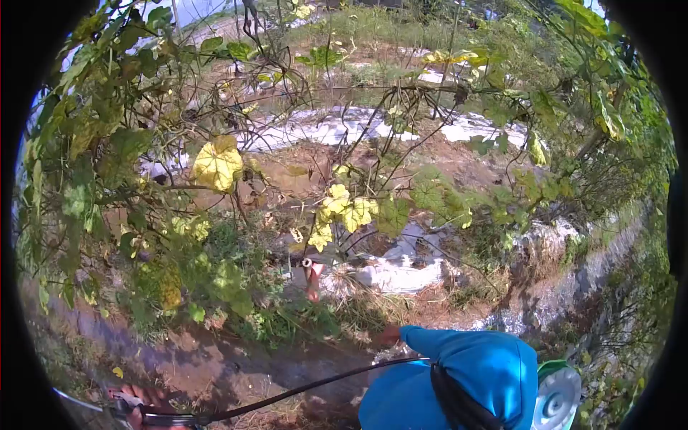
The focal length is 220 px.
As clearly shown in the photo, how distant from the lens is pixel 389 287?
4.044 ft

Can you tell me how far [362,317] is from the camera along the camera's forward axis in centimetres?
115.3

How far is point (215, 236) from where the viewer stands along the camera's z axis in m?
1.249

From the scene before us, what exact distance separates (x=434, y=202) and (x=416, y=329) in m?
0.343

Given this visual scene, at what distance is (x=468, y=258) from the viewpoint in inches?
51.35

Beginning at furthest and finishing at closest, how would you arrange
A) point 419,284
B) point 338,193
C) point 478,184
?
point 478,184, point 419,284, point 338,193

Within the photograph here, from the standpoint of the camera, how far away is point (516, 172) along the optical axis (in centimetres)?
61.9

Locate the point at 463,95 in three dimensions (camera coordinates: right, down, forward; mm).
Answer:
(233, -263, 345)

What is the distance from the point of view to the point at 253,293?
1071mm

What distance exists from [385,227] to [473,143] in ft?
1.092

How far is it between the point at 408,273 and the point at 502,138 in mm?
2097

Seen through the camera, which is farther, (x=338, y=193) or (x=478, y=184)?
(x=478, y=184)

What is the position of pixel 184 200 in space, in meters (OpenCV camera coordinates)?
(-0.552, -0.080, 0.586)

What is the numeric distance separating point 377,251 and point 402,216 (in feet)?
2.410

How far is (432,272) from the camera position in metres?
1.265

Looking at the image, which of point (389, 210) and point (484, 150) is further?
point (389, 210)

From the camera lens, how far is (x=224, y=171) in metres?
0.305

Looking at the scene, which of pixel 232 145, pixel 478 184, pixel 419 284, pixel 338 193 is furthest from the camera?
pixel 478 184

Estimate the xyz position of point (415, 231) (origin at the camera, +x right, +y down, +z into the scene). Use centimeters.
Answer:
(44.7, 4.5, 142.3)

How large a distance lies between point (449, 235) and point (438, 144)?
3.437ft

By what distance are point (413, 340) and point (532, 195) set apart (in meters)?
0.749

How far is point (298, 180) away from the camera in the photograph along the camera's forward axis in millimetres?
1943

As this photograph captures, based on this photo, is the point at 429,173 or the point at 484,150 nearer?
the point at 484,150
